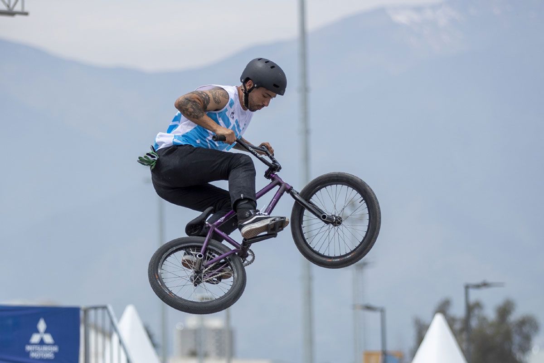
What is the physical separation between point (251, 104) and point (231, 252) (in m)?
1.48

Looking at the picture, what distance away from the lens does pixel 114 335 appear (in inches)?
784

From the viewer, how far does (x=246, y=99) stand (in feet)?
33.0

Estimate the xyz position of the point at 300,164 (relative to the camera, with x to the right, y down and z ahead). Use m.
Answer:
(0.65, -0.37, 22.89)

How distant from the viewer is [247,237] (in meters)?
9.81

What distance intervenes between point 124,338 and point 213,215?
12.9 metres

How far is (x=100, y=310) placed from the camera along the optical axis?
18.8 metres

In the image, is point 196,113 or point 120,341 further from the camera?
point 120,341

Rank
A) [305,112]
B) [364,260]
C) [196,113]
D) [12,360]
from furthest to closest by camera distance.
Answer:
[364,260], [305,112], [12,360], [196,113]

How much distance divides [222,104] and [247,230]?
4.13 ft

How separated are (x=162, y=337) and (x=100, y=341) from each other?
25.5 meters

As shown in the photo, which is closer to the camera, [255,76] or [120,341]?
[255,76]

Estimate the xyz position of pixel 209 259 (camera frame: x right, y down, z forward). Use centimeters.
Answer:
(-63, 78, 1016)

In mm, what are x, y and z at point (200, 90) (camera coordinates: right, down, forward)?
(-692, -885, 9828)

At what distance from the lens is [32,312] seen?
1748 cm

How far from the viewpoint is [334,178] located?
33.8 ft

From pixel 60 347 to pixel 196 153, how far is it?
8509 millimetres

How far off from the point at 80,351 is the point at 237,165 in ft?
28.7

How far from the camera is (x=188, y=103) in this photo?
9.57 metres

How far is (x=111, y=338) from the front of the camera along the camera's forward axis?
64.8 feet

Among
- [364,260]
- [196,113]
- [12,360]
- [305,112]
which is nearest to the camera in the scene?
[196,113]

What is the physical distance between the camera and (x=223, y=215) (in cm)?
1030
